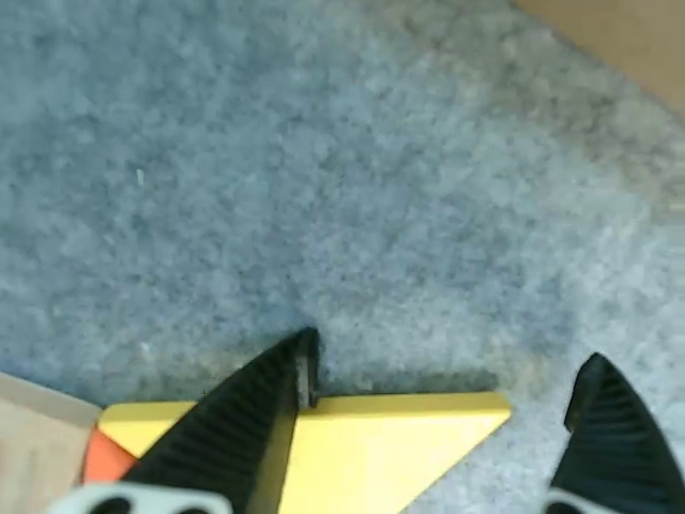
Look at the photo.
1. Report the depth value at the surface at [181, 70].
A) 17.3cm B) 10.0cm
B)
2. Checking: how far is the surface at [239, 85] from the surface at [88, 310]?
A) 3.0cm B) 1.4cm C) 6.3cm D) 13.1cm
C)
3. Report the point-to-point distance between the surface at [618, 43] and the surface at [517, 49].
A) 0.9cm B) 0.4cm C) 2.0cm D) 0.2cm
C)
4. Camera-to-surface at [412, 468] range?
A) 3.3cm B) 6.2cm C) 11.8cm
C)
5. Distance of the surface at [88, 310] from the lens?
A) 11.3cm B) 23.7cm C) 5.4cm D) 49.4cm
A)
